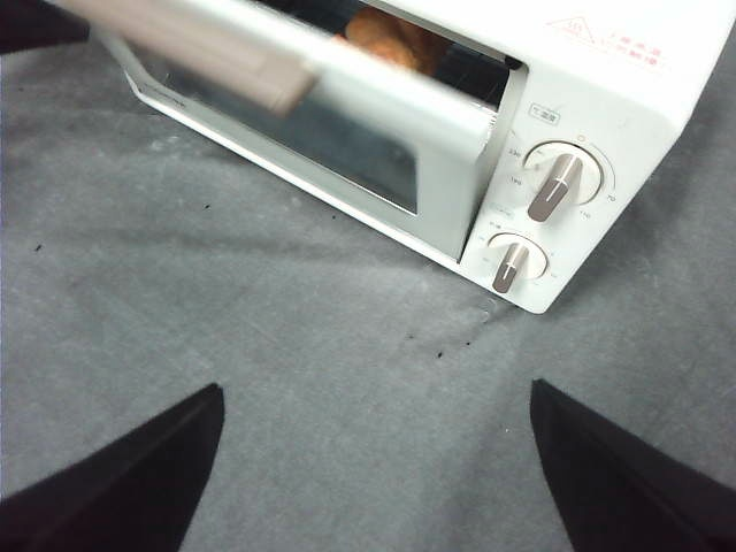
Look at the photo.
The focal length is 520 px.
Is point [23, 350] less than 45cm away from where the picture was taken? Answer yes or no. Yes.
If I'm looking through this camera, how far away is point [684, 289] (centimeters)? Its depth is about 39.6cm.
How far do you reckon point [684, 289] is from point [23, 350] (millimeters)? I get 474mm.
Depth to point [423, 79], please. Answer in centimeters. Depth: 25.6cm.
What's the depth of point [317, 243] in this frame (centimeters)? Estimated at 40.0cm.
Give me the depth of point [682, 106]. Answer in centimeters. Around 19.9cm.
